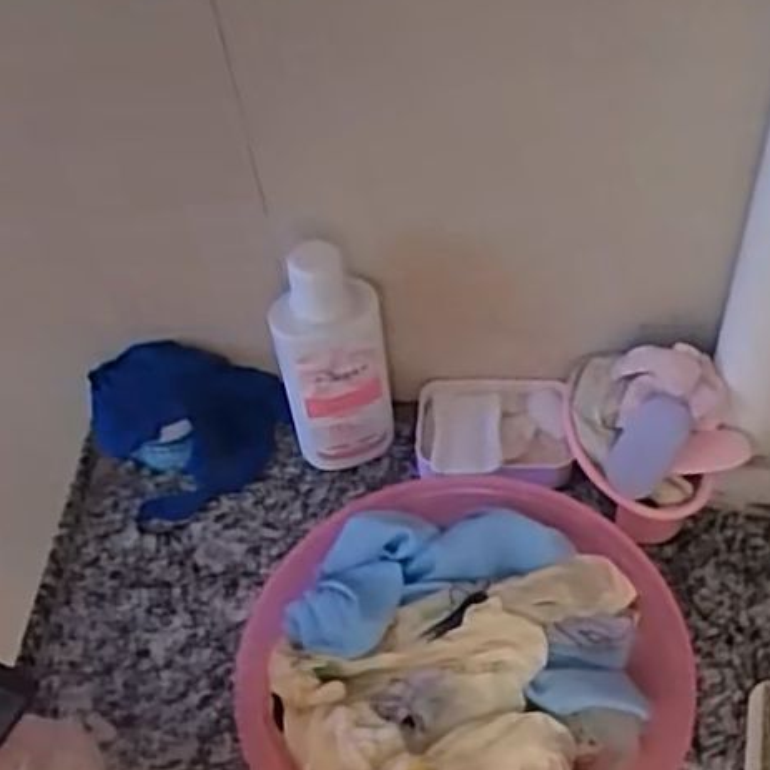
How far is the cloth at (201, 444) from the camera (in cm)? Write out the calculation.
Opposite edges: (90, 422), (290, 422)
Actual span: about 16.4 cm
Apparent span = 290 - 90 = 200 px
Focal length: about 1020 px
Depth = focal length * actual span / apparent span = 1020 * 16.4 / 200 = 83.6 cm
